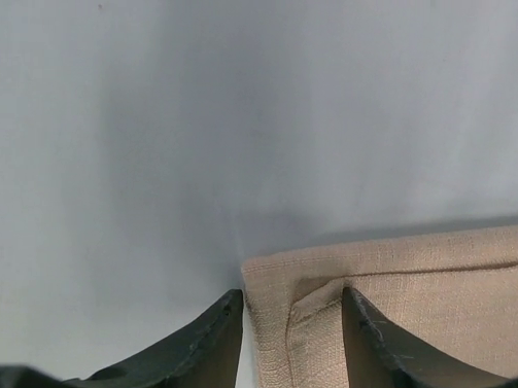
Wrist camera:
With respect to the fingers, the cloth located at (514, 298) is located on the right.
